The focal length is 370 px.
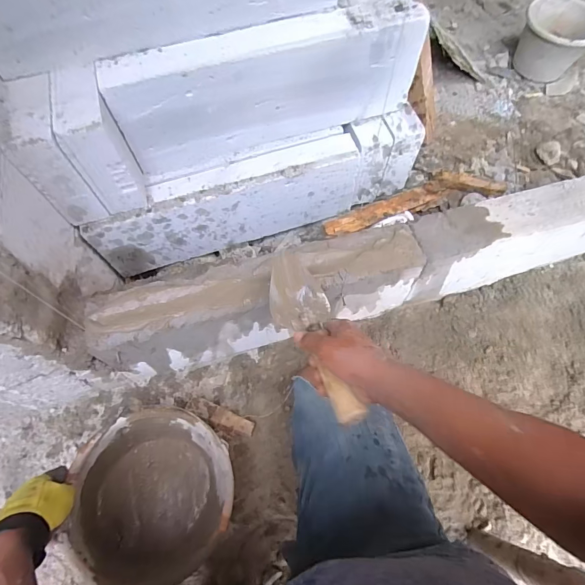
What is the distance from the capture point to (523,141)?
112.1 centimetres

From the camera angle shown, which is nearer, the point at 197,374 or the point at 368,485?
the point at 368,485

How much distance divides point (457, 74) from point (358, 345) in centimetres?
126.0

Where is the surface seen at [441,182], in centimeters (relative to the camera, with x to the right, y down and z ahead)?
(41.5, -30.6, 102.6)

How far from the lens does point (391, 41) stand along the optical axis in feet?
2.234

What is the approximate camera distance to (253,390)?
801 mm

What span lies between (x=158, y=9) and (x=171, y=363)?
61.3cm

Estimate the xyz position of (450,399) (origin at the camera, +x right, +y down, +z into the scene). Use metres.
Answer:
(0.146, 0.099, 0.341)

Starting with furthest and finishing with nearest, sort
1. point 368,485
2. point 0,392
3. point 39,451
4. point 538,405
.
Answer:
point 538,405
point 39,451
point 0,392
point 368,485

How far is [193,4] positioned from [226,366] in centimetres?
66.7

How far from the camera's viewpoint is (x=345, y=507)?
487mm

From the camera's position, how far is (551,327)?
2.839 ft

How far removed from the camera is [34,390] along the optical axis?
2.156 feet

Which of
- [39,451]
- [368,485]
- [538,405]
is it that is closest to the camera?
[368,485]

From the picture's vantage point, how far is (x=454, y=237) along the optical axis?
696mm

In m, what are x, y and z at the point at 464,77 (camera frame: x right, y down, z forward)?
(0.583, -0.730, 1.252)

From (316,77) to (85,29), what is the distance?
1.291ft

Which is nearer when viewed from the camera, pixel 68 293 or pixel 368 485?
pixel 368 485

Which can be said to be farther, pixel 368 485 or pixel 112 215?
pixel 112 215

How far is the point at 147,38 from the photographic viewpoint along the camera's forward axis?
0.621m

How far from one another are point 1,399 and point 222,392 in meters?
0.391

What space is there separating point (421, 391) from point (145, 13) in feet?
2.269

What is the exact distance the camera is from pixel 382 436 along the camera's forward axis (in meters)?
0.573
